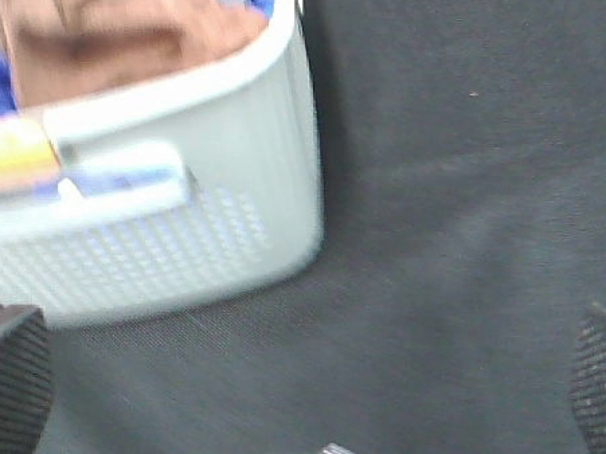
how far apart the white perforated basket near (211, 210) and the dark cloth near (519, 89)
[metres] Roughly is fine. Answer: 0.29 metres.
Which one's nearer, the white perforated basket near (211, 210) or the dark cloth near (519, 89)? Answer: The white perforated basket.
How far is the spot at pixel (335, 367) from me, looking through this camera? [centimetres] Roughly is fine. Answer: 42 centimetres.
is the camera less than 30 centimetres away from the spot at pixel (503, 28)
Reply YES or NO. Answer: NO.
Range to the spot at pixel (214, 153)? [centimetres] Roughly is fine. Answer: 34 centimetres.
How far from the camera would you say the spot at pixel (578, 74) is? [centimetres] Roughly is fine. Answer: 52 centimetres.
